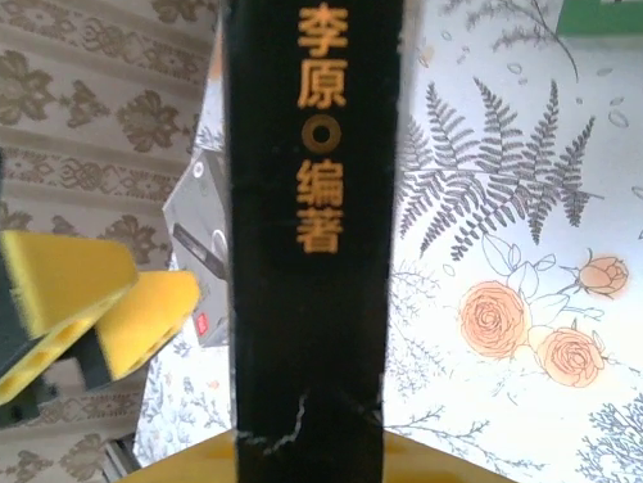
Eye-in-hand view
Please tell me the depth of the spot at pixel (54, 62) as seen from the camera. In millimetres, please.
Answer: The camera is 479 millimetres from the spot at pixel (54, 62).
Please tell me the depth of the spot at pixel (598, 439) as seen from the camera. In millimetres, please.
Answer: The camera is 220 millimetres from the spot at pixel (598, 439).
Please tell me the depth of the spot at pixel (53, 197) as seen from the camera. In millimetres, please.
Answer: The camera is 508 millimetres from the spot at pixel (53, 197).
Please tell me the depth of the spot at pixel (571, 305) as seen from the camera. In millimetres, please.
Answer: The camera is 234 millimetres from the spot at pixel (571, 305).
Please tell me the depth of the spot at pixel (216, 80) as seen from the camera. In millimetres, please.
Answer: The camera is 486 millimetres from the spot at pixel (216, 80).
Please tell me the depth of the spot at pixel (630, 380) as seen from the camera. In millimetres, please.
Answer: The camera is 214 millimetres from the spot at pixel (630, 380).
